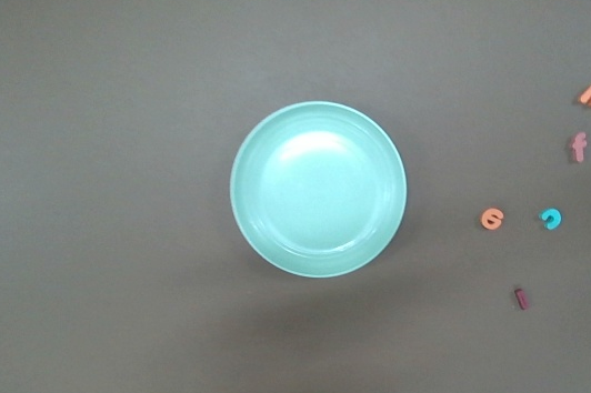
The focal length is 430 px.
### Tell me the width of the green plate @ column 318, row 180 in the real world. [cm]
19.7 centimeters

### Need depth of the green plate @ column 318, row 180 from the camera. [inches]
19.7 inches

